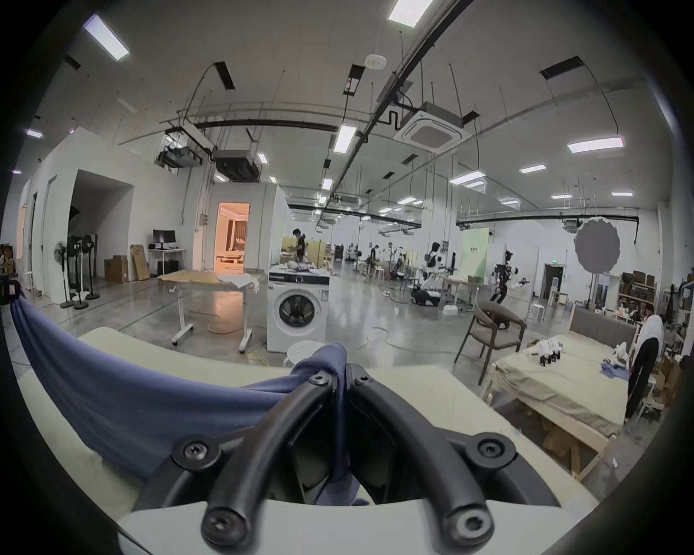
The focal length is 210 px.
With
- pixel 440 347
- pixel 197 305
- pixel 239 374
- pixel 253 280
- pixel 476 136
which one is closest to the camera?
pixel 239 374

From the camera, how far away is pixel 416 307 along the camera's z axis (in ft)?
14.84

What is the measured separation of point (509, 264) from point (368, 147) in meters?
6.37

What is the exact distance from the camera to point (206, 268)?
234.69 inches

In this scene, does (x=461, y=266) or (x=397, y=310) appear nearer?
(x=397, y=310)

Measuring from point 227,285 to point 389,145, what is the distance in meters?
7.41

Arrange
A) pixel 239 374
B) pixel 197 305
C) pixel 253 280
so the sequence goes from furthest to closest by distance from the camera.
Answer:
pixel 197 305 → pixel 253 280 → pixel 239 374

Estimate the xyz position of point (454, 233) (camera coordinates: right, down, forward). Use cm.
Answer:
(396.5, -164.9, 687.3)

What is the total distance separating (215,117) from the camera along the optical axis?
14.056ft

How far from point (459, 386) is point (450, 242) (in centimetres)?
715.6

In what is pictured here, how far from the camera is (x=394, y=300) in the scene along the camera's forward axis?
5.13 meters

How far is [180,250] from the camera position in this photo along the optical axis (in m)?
4.73

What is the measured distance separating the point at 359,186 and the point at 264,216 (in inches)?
190.03

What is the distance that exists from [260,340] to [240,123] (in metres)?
4.39

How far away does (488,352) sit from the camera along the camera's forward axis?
1548 millimetres

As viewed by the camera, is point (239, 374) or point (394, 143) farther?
point (394, 143)

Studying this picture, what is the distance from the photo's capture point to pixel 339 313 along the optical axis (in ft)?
11.80

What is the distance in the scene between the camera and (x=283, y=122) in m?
3.44

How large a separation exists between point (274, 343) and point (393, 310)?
9.035ft

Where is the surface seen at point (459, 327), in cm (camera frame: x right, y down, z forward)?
(203.5, 89.7, 332.3)

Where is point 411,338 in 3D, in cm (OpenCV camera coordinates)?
(91.1, 85.6, 273.9)

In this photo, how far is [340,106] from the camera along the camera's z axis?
4.47 m

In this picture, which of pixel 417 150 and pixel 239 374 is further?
pixel 417 150
